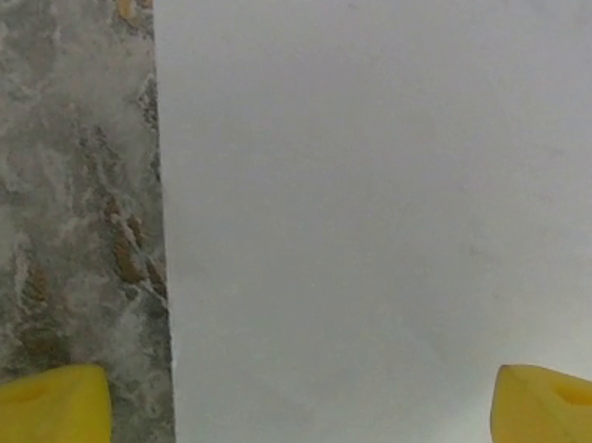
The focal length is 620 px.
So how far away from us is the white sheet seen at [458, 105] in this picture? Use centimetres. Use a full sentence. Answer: Seen from the camera, the white sheet seen at [458, 105] lies at a depth of 10.3cm.
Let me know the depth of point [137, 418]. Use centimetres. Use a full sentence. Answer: The distance between the camera and point [137, 418] comes out to 9.9cm.
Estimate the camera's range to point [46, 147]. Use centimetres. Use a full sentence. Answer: Point [46, 147] is at a depth of 9.0cm.
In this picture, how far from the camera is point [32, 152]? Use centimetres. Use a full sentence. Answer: Point [32, 152] has a depth from the camera of 8.9cm.
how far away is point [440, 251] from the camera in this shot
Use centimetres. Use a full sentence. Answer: Point [440, 251] lies at roughly 10.7cm from the camera.
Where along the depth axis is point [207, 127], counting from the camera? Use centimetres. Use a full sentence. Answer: The z-distance from the camera to point [207, 127] is 9.5cm.
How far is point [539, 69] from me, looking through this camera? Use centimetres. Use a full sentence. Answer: Seen from the camera, point [539, 69] lies at a depth of 10.6cm.
